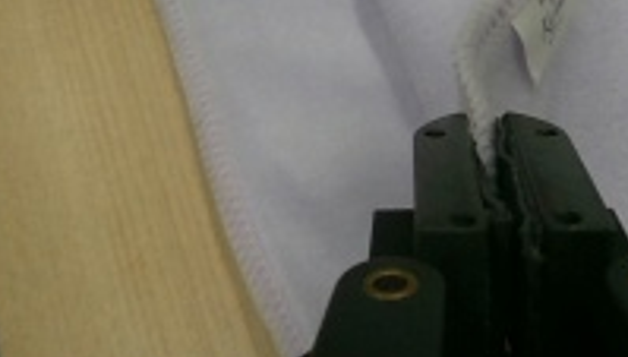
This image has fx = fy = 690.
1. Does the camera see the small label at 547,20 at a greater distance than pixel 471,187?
Yes.
